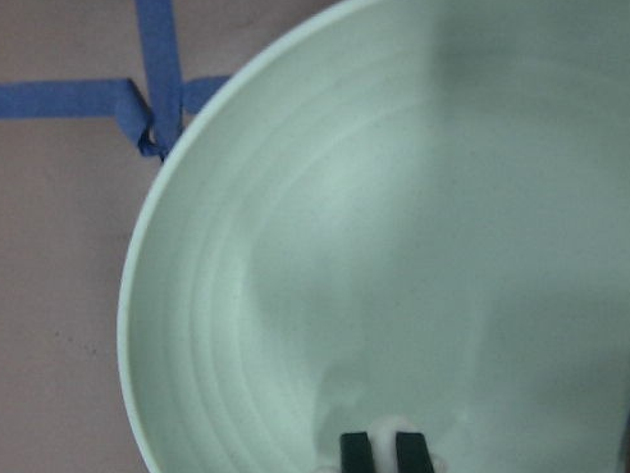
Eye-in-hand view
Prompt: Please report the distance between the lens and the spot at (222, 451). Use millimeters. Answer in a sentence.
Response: The spot at (222, 451) sits 169 millimeters from the camera.

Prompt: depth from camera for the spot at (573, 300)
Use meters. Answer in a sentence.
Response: The spot at (573, 300) has a depth from the camera of 0.167 meters.

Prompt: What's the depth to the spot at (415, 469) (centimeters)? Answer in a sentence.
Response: The estimated depth of the spot at (415, 469) from the camera is 13.3 centimeters.

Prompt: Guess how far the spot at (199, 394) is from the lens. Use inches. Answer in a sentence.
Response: The camera is separated from the spot at (199, 394) by 6.5 inches.

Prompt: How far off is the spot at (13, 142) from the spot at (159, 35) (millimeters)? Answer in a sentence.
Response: The vector from the spot at (159, 35) to the spot at (13, 142) has a length of 54 millimeters.

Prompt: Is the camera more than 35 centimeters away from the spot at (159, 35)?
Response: no

